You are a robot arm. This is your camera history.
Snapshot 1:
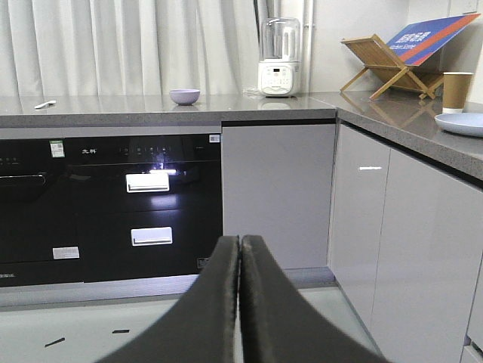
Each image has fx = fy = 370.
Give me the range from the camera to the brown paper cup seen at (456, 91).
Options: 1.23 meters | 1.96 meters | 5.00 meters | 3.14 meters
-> 1.23 meters
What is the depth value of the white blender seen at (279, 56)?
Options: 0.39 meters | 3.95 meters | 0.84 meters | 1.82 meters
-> 1.82 meters
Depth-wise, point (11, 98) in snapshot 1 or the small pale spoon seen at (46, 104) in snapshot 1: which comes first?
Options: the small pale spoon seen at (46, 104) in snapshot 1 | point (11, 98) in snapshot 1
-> the small pale spoon seen at (46, 104) in snapshot 1
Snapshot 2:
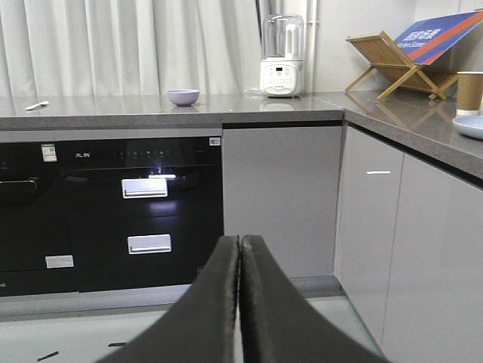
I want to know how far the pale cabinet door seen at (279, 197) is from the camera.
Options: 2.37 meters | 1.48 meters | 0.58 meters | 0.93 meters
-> 1.48 meters
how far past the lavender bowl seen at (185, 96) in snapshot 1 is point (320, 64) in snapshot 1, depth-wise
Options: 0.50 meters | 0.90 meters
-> 0.50 meters
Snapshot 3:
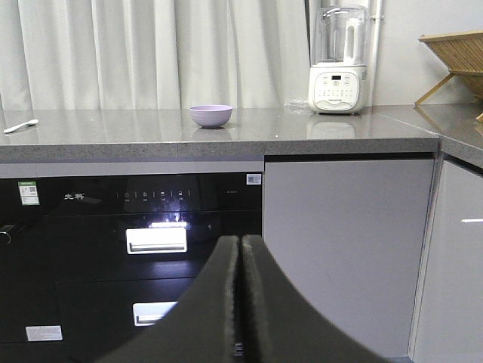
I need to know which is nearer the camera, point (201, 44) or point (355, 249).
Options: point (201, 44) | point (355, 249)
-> point (355, 249)
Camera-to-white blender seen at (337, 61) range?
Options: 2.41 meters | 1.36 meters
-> 1.36 meters
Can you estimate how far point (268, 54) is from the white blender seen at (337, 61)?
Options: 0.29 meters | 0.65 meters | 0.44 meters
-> 0.29 meters
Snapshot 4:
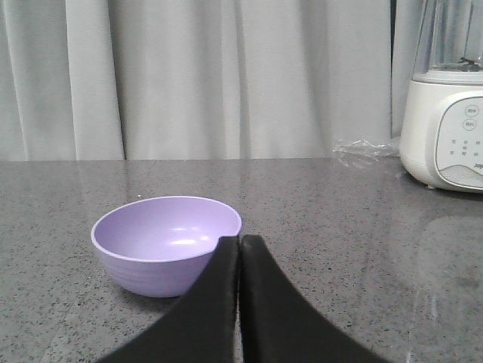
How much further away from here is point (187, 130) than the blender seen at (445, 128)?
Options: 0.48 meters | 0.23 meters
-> 0.23 meters
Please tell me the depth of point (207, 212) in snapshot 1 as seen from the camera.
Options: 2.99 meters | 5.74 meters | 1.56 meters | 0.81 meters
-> 1.56 meters
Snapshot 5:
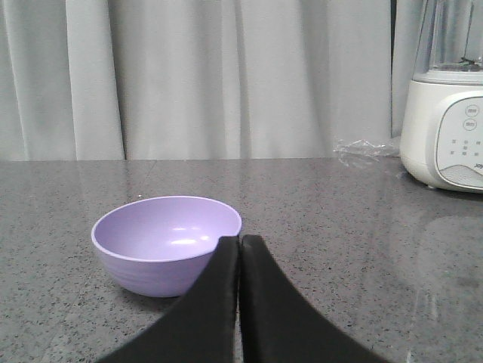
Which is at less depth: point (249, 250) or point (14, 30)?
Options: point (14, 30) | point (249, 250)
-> point (249, 250)
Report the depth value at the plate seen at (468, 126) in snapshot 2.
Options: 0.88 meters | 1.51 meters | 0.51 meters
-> 0.88 meters
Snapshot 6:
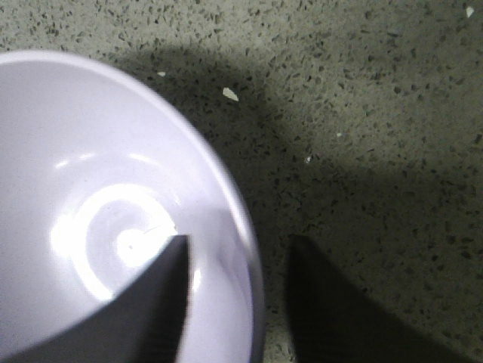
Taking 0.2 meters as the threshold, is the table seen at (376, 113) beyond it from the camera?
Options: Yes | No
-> No
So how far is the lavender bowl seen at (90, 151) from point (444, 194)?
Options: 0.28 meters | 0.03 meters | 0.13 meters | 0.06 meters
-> 0.13 meters
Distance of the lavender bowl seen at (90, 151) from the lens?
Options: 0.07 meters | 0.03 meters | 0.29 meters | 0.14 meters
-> 0.14 meters
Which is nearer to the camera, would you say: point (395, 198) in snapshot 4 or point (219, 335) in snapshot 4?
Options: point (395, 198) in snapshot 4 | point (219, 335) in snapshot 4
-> point (219, 335) in snapshot 4
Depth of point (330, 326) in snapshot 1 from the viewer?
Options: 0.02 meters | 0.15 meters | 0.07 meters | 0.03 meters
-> 0.07 meters
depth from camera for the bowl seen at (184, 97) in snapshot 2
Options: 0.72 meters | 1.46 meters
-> 1.46 meters
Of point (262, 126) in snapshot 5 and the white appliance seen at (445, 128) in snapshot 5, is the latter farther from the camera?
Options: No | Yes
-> No
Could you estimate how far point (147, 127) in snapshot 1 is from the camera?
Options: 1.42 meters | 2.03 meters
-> 1.42 meters
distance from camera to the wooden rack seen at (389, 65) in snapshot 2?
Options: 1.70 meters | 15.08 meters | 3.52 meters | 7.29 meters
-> 1.70 meters
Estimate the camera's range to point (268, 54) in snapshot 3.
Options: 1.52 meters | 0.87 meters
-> 1.52 meters
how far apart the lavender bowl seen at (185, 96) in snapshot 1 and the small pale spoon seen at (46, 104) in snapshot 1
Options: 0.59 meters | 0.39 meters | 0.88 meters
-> 0.59 meters
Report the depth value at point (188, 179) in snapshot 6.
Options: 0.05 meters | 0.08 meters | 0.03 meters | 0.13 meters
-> 0.13 meters
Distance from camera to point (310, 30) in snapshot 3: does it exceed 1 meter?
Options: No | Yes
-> Yes
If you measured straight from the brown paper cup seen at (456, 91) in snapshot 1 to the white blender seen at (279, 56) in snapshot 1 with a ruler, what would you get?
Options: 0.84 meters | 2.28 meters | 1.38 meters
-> 0.84 meters
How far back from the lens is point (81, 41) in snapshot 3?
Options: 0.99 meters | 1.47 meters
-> 1.47 meters
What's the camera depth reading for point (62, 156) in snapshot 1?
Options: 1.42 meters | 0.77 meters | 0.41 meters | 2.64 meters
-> 1.42 meters
